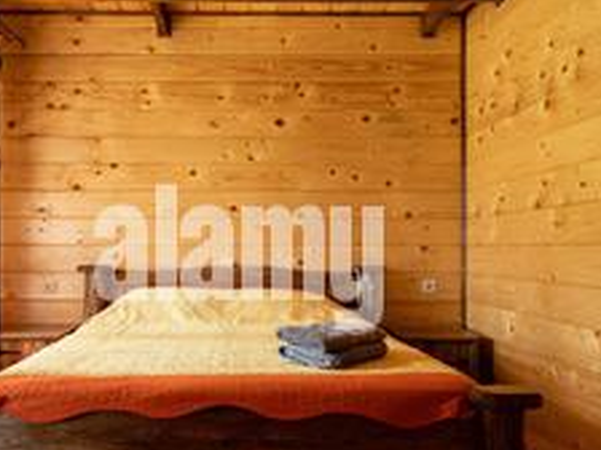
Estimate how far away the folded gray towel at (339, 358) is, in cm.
200.4
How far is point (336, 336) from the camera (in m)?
2.062
